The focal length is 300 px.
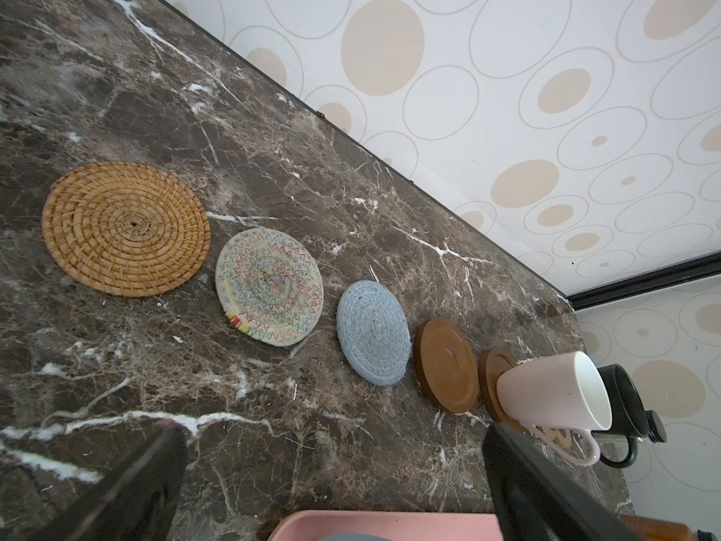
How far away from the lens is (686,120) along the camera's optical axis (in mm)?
459

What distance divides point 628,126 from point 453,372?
0.42 m

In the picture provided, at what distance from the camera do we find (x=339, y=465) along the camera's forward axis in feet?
0.86

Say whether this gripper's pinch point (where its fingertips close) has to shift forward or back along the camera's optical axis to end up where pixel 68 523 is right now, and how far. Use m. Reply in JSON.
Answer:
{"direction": "back", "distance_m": 0.039}

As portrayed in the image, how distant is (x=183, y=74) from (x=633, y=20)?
49.8cm

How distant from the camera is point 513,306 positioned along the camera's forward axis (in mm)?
587

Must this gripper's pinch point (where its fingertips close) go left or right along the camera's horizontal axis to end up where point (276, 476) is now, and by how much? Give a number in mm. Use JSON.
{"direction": "left", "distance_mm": 56}

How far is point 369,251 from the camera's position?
0.39 metres

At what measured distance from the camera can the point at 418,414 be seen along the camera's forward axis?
34.1cm

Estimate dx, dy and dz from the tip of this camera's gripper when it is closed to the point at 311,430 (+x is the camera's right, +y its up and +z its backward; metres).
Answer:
(-0.034, -0.077, -0.163)

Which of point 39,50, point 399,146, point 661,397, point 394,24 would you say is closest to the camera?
point 39,50

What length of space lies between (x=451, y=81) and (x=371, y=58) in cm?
11.4

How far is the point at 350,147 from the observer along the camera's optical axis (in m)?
0.44

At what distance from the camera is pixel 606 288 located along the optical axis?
0.79 metres

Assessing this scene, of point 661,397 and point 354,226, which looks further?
point 661,397

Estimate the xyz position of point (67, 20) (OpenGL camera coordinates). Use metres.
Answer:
(-0.254, 0.203, -0.243)

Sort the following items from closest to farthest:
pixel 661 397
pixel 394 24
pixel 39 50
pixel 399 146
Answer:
pixel 39 50 → pixel 394 24 → pixel 399 146 → pixel 661 397

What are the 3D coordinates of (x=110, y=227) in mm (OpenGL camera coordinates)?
(-182, 29, -207)

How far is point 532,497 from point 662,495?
84.1 centimetres

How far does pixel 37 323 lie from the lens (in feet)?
0.55

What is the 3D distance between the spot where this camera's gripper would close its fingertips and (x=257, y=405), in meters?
0.17

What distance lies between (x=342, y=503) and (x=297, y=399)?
0.285 ft

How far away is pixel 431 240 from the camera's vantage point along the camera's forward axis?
48.7 cm

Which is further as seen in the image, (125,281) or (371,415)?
(371,415)

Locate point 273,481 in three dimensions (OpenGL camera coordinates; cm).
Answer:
(-6.6, -14.9, -22.4)

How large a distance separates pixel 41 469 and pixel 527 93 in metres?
0.59

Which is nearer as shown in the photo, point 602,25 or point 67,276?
point 67,276
